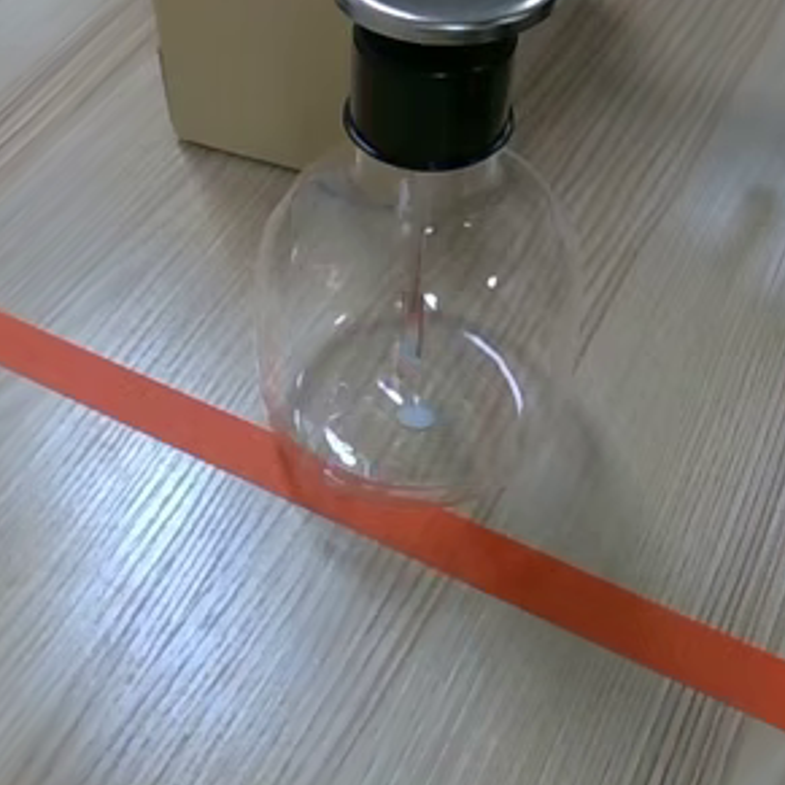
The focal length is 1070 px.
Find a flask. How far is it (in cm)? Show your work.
Position in the image: (414, 268)
Edges: (279, 206), (557, 206)
Size in the image = 557 − 279 = 278 px
Real size ≈ 7.4 cm
Distance from the camera = focal length × real size ÷ size in the image = 1070 × 7.4 ÷ 278 = 28.5 cm
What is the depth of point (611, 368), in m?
0.351
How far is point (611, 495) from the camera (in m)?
0.324
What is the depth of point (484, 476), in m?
0.330
